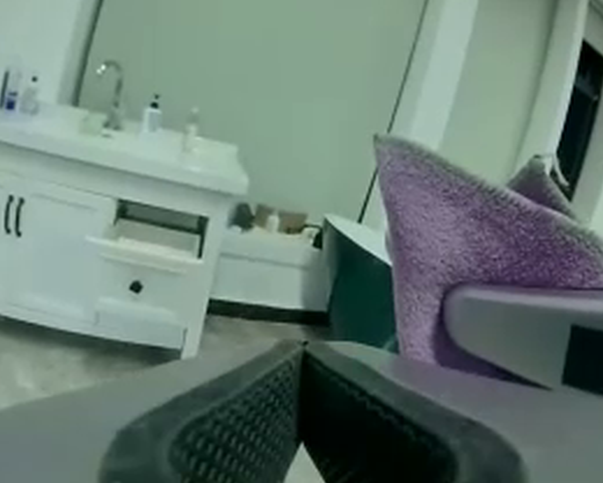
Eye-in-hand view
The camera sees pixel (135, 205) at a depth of 39.7 inches.
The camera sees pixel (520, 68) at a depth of 72.1 inches.
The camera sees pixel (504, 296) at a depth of 4.5 inches.
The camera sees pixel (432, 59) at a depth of 58.9 inches.
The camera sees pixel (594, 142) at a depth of 89.7 inches.
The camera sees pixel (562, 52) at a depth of 68.6 inches.
